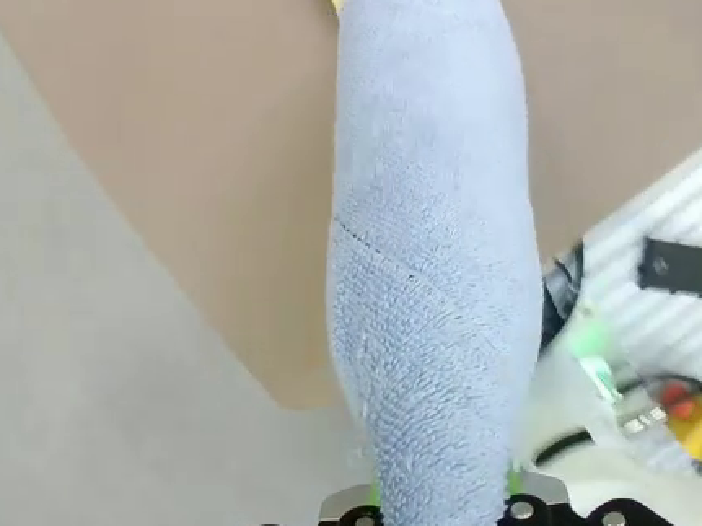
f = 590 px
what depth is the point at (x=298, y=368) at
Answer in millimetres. The camera is 537 millimetres from the point at (x=298, y=368).
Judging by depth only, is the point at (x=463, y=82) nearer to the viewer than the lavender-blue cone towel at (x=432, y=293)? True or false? false
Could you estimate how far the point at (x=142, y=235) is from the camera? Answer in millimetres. That's 512 millimetres.
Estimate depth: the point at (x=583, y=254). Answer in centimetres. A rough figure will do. Looks like 64 centimetres.
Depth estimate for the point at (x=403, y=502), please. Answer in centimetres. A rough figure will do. Maybe 11 centimetres.
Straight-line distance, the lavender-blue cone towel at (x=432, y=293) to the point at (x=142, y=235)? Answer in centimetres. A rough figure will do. Roughly 43 centimetres.
